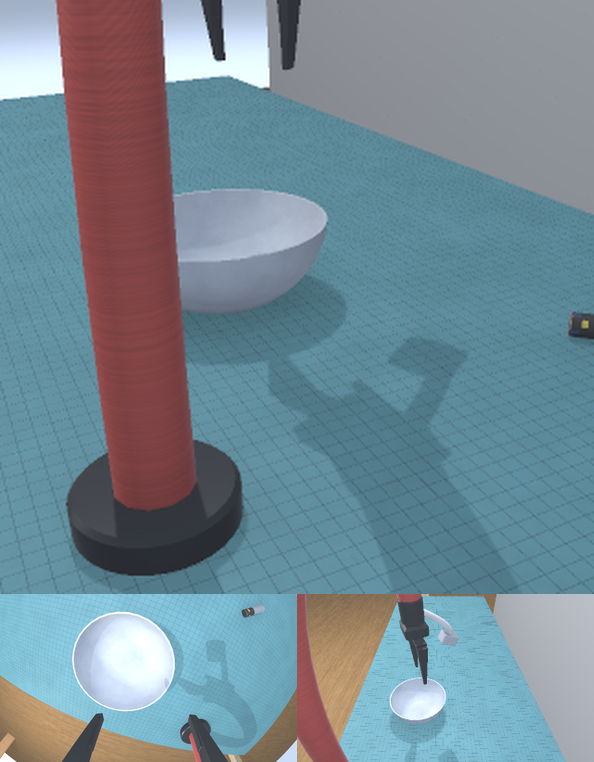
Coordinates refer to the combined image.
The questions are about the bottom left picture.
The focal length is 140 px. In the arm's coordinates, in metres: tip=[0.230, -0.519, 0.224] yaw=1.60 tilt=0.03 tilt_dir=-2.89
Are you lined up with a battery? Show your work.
Battery: at (253, 610)
Going straight down, the gripper lands at: (147, 654)
Error right in the image ≈ 0.228 m
Error up in the image ≈ 0.120 m
Image right, in the arm's axes = (cos(yaw), sin(yaw)) = (cos(1.60), sin(1.60)) = (-0.029, 1.000)
Image up, in the arm's axes = (-sin(yaw), cos(yaw)) = (-1.000, -0.029)
Move = error right · image right + error up · image up = 0.228 · (-0.029, 1.000) + 0.120 · (-1.000, -0.029) = (-0.127, 0.225) m
Target = tip + move = (0.230, -0.519) + (-0.127, 0.225) = (0.103, -0.294) m
Length of the move = √((-0.127)² + 0.225²) = 0.258 m
Lined up (within 0.02 m)? 0.258 ≥ 0.02, so no
